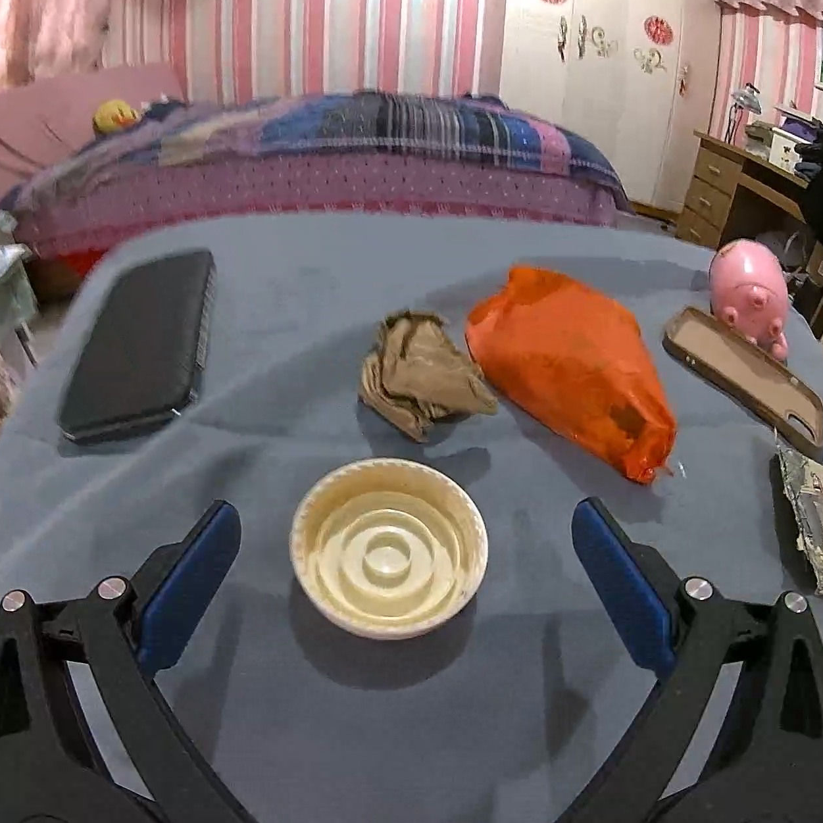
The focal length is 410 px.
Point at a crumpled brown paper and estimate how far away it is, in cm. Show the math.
Pixel: (421, 374)
Edges: (378, 414), (459, 350)
Span in the image = sqrt((459 - 378)^2 + (414 - 350)^2) = 103 px
Physical span: about 4.2 cm
Depth = focal length * physical span / span in the image = 410 * 4.2 / 103 = 16.7 cm
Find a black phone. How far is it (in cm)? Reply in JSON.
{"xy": [141, 347], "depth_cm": 18.1}
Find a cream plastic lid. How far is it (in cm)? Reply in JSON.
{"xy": [389, 546], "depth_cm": 12.6}
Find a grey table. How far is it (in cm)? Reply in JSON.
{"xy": [404, 709], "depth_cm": 9.3}
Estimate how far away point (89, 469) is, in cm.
13.9
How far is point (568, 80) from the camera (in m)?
1.738
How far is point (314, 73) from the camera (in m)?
2.170
